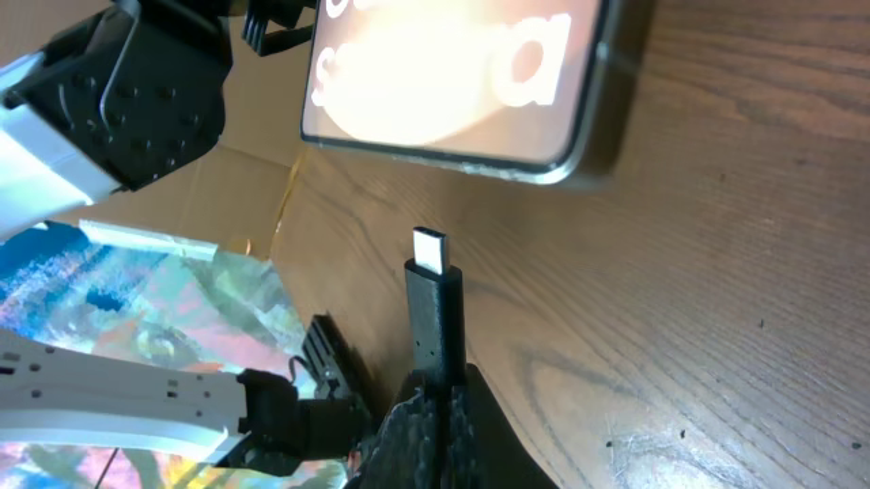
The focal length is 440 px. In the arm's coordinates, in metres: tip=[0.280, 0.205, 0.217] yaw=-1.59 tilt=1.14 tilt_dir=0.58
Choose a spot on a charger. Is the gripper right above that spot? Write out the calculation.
Charger: pixel (438, 319)
Going straight down, the gripper lands at: (765, 426)
Error right in the image: about 0.015 m (measured parallel to the ground, though from here the point appears left of the landing spot)
Error up in the image: about 0.014 m
Image right, in the arm's axes = (cos(yaw), sin(yaw)) = (cos(-1.59), sin(-1.59)) = (-0.019, -1.000)
Image up, in the arm's axes = (-sin(yaw), cos(yaw)) = (1.000, -0.019)
Move = error right * image right + error up * image up = 0.015 * (-0.019, -1.000) + 0.014 * (1.000, -0.019) = (0.014, -0.015) m
New position = tip + move = (0.280, 0.205) + (0.014, -0.015) = (0.294, 0.190) m
Length of the move = sqrt(0.014^2 + (-0.015)^2) = 0.021 m
Lined up (within 0.02 m)? 0.021 >= 0.02, so no
